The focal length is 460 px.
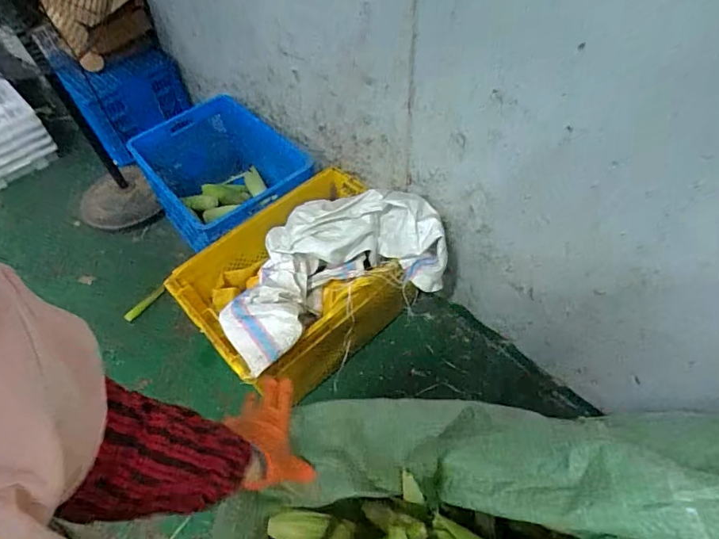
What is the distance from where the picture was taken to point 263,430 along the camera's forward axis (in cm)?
57.7

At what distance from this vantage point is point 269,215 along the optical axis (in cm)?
130.7

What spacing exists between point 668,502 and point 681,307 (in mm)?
485

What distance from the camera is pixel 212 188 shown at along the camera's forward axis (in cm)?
185.4

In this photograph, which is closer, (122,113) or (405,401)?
(405,401)

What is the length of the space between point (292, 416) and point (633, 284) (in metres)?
0.628

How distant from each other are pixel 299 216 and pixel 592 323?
0.703 m

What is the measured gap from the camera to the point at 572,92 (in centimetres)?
69.9

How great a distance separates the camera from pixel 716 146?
0.618m

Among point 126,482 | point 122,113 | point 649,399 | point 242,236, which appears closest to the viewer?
point 126,482

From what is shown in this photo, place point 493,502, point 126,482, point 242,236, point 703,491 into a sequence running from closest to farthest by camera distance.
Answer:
point 126,482, point 703,491, point 493,502, point 242,236

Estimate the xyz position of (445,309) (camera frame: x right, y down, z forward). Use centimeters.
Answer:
(24.1, 11.5, 132.7)

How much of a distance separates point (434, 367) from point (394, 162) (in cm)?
56.3

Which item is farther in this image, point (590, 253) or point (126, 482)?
point (590, 253)

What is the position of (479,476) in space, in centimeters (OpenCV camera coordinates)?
(14.2, 24.6, 55.4)

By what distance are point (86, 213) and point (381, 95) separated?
5.081 ft

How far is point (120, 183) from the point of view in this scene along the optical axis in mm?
1991

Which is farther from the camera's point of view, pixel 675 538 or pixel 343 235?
pixel 343 235

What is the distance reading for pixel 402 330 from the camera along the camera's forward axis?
4.473 ft

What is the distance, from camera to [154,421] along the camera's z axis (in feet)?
1.200

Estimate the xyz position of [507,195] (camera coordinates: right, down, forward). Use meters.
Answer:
(0.297, -0.150, 0.947)

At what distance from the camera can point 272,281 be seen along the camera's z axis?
3.813ft

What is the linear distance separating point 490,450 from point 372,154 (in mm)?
862
